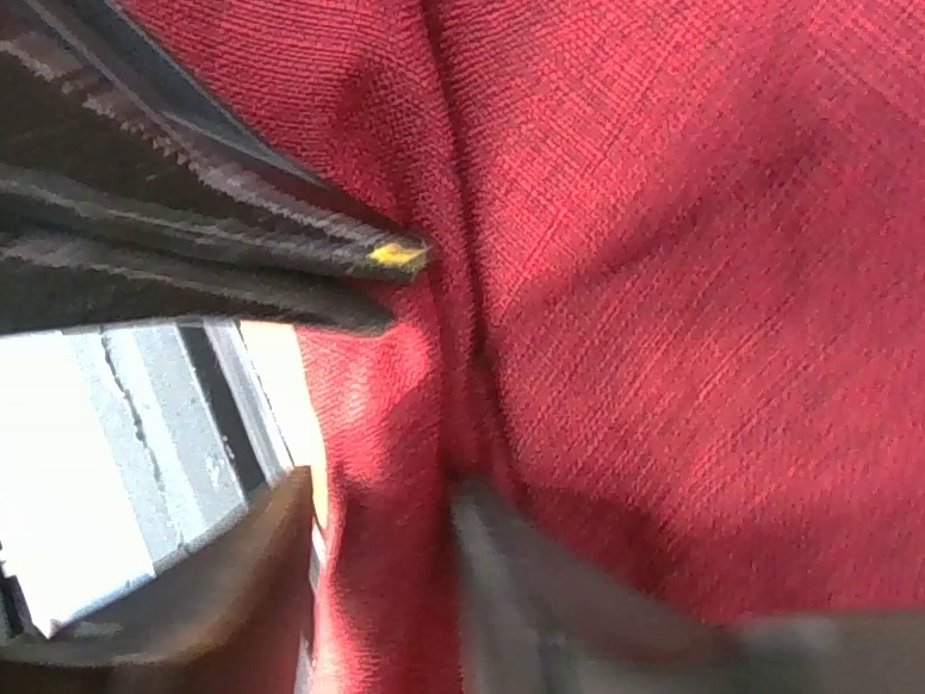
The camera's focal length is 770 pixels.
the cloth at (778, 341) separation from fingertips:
7.6 cm
